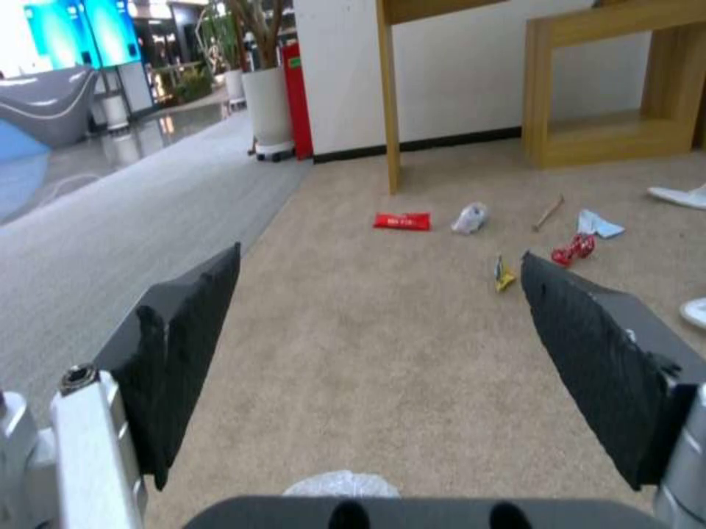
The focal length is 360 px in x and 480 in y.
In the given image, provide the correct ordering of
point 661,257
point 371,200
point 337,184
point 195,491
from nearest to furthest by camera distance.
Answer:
point 195,491 < point 661,257 < point 371,200 < point 337,184

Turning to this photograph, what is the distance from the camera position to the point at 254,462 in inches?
26.68

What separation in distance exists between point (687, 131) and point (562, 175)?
1.631 feet

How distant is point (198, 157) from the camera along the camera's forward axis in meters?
3.158

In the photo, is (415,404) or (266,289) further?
(266,289)

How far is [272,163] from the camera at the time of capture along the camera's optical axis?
2.530 m

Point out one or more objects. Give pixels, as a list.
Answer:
- white liner (339, 483)

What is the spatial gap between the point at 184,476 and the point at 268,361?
0.274m

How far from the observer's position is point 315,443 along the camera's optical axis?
69.1cm

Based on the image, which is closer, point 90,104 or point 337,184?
point 337,184

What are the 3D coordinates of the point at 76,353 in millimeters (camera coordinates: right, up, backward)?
(-834, -198, -1060)

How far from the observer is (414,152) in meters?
2.144

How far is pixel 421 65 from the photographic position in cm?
203.3

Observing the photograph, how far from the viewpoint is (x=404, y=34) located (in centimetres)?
199.9

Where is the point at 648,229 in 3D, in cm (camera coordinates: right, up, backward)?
(87.0, 7.9, -106.0)

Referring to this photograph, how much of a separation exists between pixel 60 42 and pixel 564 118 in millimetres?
7191

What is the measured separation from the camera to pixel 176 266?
1.443 m

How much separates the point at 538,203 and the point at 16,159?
662.6 cm
